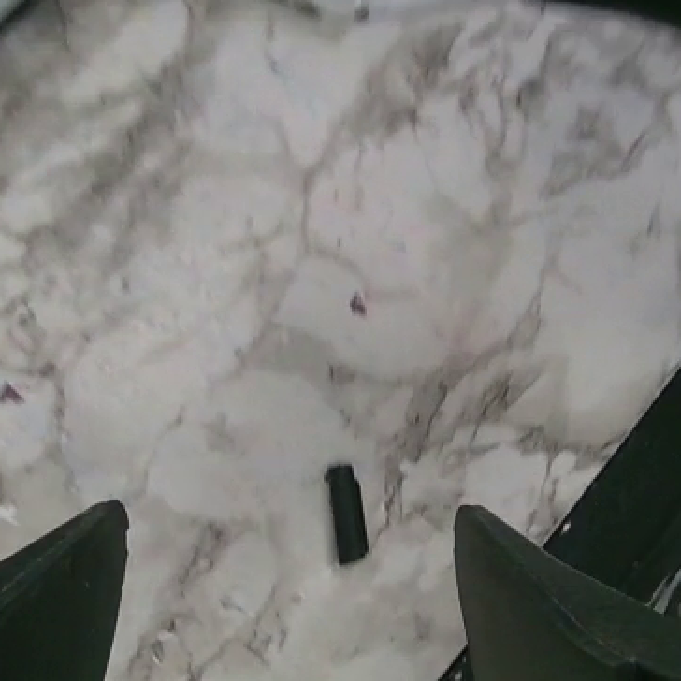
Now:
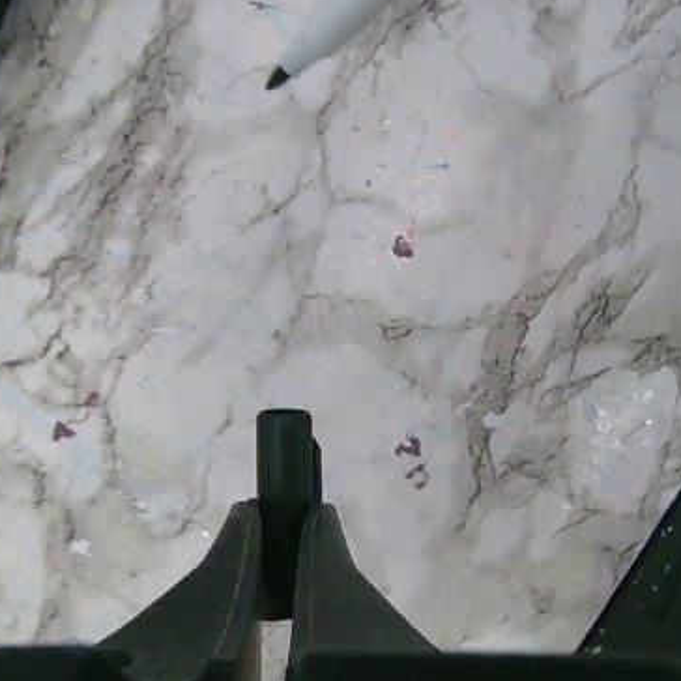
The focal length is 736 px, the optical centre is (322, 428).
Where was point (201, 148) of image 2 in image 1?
[198, 169]
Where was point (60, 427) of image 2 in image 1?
[8, 389]
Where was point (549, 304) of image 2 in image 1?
[464, 381]
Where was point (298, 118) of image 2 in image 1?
[289, 170]
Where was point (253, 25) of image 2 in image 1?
[265, 80]
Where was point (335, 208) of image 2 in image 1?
[308, 256]
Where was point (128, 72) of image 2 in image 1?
[144, 80]
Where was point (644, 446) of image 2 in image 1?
[517, 511]
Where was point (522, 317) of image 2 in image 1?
[443, 386]
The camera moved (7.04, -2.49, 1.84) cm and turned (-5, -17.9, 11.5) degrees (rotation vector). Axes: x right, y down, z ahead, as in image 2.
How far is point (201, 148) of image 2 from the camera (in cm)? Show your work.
Match in image 1: (198, 169)
Lens distortion: small
Without the rotation = (198, 169) rotated by (5, 17.9, -11.5) degrees = (371, 106)
Shift in x = 371 − 201 = 170 px
Pixels from centre = 371 − 322 = 49 px
Depth = (focal length × move right − pixels from centre × move ahead) / shift = (736 × 7.04 − 49 × 1.84) / 170 = (5181.44 − 90.16) / 170 = 5091.28 / 170 = 29.9 cm
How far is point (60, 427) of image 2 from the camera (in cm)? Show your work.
Match in image 1: (8, 389)
Lens distortion: small
Without the rotation = (8, 389) rotated by (5, 17.9, -11.5) degrees = (245, 367)
Shift in x = 245 − 60 = 185 px
Pixels from centre = 245 − 322 = -77 px
Depth = (focal length × move right − pixels from centre × move ahead) / shift = (736 × 7.04 − (-77) × 1.84) / 185 = (5181.44 − (-141.68)) / 185 = 5323.12 / 185 = 28.8 cm
